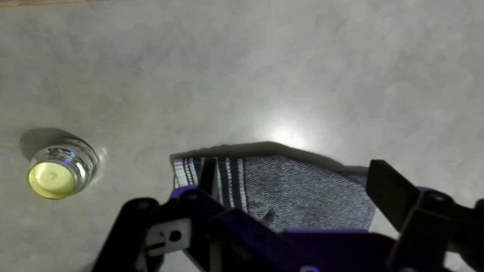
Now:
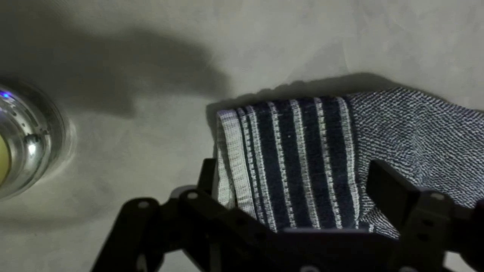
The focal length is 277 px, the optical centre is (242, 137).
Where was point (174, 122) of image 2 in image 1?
[152, 162]
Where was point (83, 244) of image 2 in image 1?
[104, 216]
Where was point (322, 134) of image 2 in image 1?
[229, 178]
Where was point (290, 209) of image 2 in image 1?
hidden
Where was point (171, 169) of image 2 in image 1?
[149, 185]
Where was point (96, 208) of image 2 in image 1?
[111, 199]
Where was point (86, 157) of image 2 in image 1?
[108, 175]
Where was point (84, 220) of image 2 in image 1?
[105, 204]
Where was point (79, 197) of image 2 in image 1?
[103, 193]
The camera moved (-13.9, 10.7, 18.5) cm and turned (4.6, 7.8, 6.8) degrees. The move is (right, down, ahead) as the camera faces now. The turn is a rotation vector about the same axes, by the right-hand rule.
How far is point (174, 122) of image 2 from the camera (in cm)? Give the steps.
Match in image 1: (152, 162)
Lens distortion: small
With the camera's turn undone = (152, 162) rotated by (-4.6, -7.8, -6.8) degrees = (112, 200)
Shift in y = 200 − 122 = 78 px
Pixels from centre = 200 − 137 = 63 px
Depth = (focal length × move down − pixels from centre × move ahead) ÷ shift = (277 × 10.7 − 63 × 18.5) ÷ 78 = (2963.9 − 1165.5) ÷ 78 = 1798.4 ÷ 78 = 23.1 cm
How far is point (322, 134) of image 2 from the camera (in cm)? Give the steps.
Match in image 1: (229, 178)
Lens distortion: small
With the camera's turn undone = (229, 178) rotated by (-4.6, -7.8, -6.8) degrees = (197, 205)
Shift in x = 197 − 322 = -125 px
Pixels from centre = 197 − 242 = -45 px
Depth = (focal length × move right − pixels from centre × move ahead) ÷ shift = (277 × (-13.9) − (-45) × 18.5) ÷ (-125) = (-3850.3 − (-832.5)) ÷ (-125) = -3017.8 ÷ (-125) = 24.1 cm
